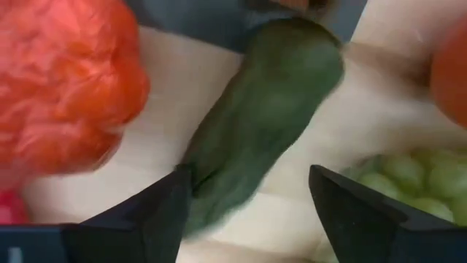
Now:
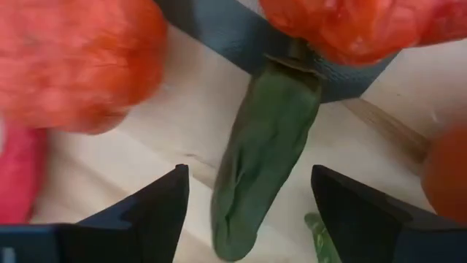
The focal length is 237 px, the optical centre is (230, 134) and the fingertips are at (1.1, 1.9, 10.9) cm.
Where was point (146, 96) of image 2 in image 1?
[138, 108]
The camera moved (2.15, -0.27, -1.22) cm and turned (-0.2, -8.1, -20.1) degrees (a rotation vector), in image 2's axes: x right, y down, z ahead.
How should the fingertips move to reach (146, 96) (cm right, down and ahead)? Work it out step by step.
In image 1: (138, 108)
Lens distortion: small
Without the rotation = (138, 108) rotated by (0.2, 8.1, 20.1) degrees = (188, 85)
Disparity in x = 188 − 146 = 42 px
Pixels from centre = 188 − 230 = -42 px
Depth = (focal length × move right − pixels from centre × move ahead) ÷ disparity = (237 × 2.15 − (-42) × (-1.22)) ÷ 42 = (509.55 − 51.24) ÷ 42 = 458.31 ÷ 42 = 10.9 cm
Right of the camera = (x − centre x) × depth ÷ focal length = (146 − 230) × 10.9 ÷ 237 = -3.9 cm
Down from the camera = (y − centre y) × depth ÷ focal length = (96 − 134) × 10.9 ÷ 237 = -1.7 cm
Offset = (right, down, depth) − fingertips = (-3.9, -1.7, 10.9) − (1.1, 1.9, 10.9) = (-5.0, -3.6, 0.0) cm
Between the fingers? no
